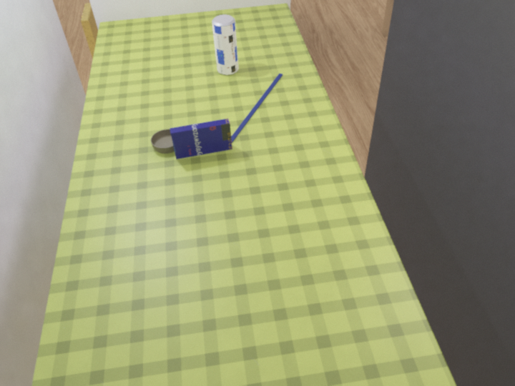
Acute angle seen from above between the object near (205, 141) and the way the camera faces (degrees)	79 deg
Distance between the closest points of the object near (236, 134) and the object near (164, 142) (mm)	97 mm
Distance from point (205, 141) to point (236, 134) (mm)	85 mm
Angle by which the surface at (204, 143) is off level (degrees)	90 deg
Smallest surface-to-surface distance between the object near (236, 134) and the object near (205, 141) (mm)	5 mm
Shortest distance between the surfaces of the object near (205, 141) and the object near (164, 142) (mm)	5 mm
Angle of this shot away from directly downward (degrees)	44 deg
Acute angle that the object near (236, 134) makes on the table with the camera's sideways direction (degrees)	66 deg
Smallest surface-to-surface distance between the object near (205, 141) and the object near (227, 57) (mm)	262 mm
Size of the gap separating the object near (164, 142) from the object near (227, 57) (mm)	249 mm
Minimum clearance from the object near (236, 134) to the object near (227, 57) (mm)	100 mm
